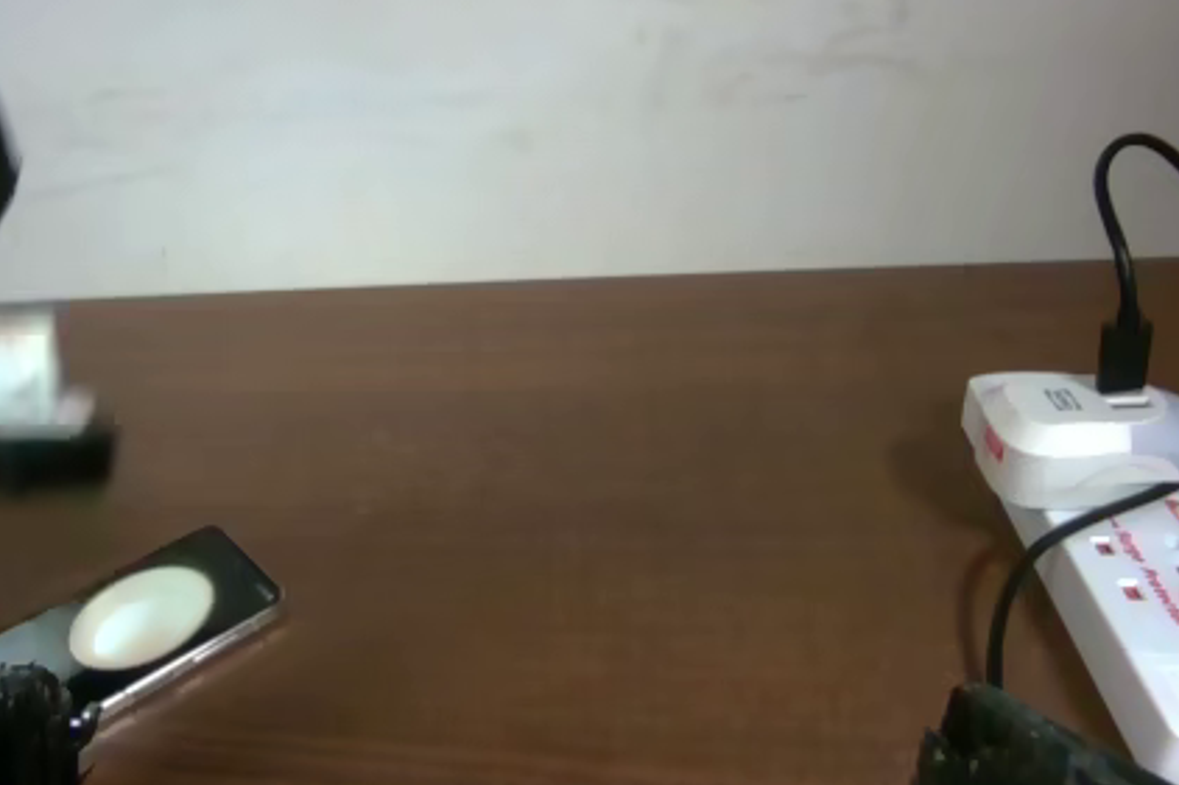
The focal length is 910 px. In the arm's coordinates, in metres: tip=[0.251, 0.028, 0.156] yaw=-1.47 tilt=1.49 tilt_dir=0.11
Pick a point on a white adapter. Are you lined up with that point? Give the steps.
White adapter: at (1071, 445)
Where the gripper would land if it went straight down: below the picture
Error right in the picture ≈ 0.185 m
Error up in the picture ≈ 0.202 m
Picture right, in the arm's axes = (cos(yaw), sin(yaw)) = (cos(-1.47), sin(-1.47)) = (0.101, -0.995)
Picture up, in the arm's axes = (-sin(yaw), cos(yaw)) = (0.995, 0.101)
Move = error right * picture right + error up * picture up = 0.185 * (0.101, -0.995) + 0.202 * (0.995, 0.101) = (0.220, -0.164) m
Goal = tip + move = (0.251, 0.028) + (0.220, -0.164) = (0.471, -0.136) m
Distance to move = sqrt(0.220^2 + (-0.164)^2) = 0.274 m
Lined up (within 0.02 m)? 0.274 >= 0.02, so no
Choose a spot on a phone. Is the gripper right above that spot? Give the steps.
Phone: at (177, 610)
Where the gripper would land if it went straight down: below the picture
Error right in the picture ≈ -0.151 m
Error up in the picture ≈ 0.204 m
Picture right, in the arm's axes = (cos(yaw), sin(yaw)) = (cos(-1.47), sin(-1.47)) = (0.101, -0.995)
Picture up, in the arm's axes = (-sin(yaw), cos(yaw)) = (0.995, 0.101)
Move = error right * picture right + error up * picture up = -0.151 * (0.101, -0.995) + 0.204 * (0.995, 0.101) = (0.188, 0.171) m
Goal = tip + move = (0.251, 0.028) + (0.188, 0.171) = (0.439, 0.199) m
Distance to move = sqrt(0.188^2 + 0.171^2) = 0.254 m
Lined up (within 0.02 m)? 0.254 >= 0.02, so no
